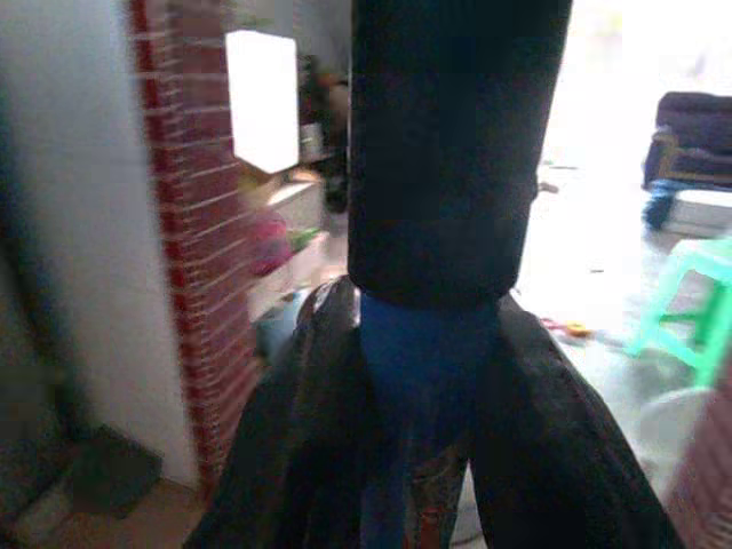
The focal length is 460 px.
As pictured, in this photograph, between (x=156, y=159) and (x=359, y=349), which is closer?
(x=359, y=349)

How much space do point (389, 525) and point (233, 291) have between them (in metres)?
0.82

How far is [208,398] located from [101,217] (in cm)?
38.8

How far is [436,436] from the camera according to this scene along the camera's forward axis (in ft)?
0.24

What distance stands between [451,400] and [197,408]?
37.60 inches

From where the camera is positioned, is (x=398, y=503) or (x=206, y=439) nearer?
(x=398, y=503)

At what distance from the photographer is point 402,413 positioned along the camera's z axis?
2.80 inches

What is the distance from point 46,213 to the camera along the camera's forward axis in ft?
2.89

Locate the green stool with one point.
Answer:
(692, 297)

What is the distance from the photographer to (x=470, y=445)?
75 millimetres

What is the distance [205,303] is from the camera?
811mm

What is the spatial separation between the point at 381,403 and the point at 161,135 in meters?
0.73

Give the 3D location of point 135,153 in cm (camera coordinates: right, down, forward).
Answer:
(-37.6, -18.4, 75.3)

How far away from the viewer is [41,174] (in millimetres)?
849

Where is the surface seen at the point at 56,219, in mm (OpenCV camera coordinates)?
(-589, -92, 880)

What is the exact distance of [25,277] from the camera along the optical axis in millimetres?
873

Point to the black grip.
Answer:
(452, 136)

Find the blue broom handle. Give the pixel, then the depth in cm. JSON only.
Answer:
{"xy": [426, 400], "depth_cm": 6.9}

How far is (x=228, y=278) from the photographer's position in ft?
2.77

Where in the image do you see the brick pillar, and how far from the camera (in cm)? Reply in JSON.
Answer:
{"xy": [189, 229], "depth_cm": 77.3}

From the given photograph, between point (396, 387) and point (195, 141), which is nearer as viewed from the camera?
point (396, 387)
